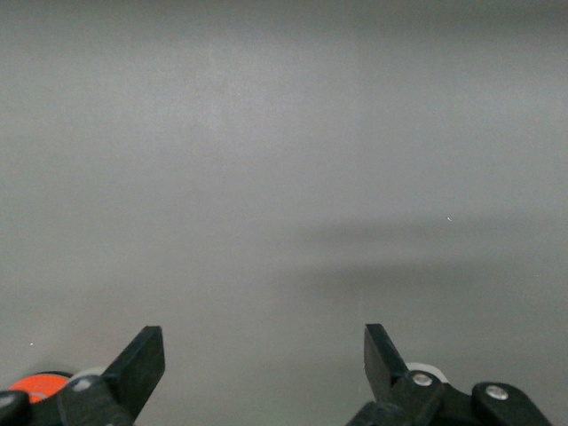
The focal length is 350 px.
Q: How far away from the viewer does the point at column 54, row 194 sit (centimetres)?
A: 53.6cm
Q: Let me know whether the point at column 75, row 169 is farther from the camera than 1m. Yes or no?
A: No
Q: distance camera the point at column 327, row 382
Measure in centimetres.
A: 58.9cm
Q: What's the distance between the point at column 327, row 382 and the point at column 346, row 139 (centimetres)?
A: 40.9cm
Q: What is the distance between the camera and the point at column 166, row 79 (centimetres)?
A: 50.0cm
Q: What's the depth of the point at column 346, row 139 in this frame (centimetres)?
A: 51.1cm
